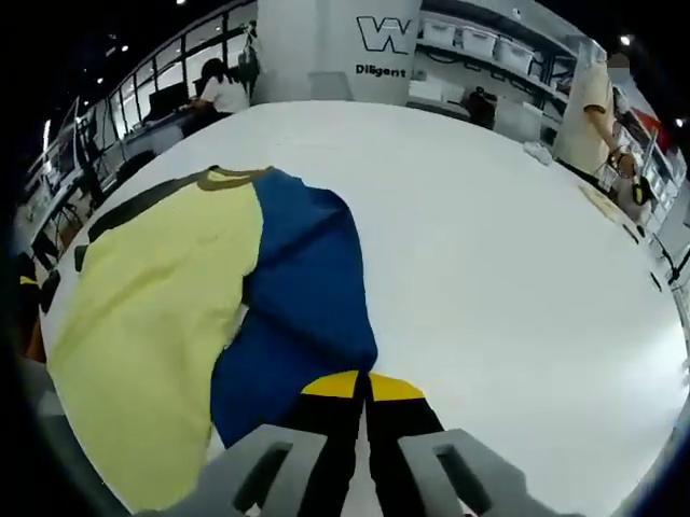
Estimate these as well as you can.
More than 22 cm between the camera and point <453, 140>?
Yes.
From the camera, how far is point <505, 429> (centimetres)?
About 10.4 cm.
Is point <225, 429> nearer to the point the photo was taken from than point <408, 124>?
Yes.
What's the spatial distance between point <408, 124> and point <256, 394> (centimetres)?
About 65.4 cm.
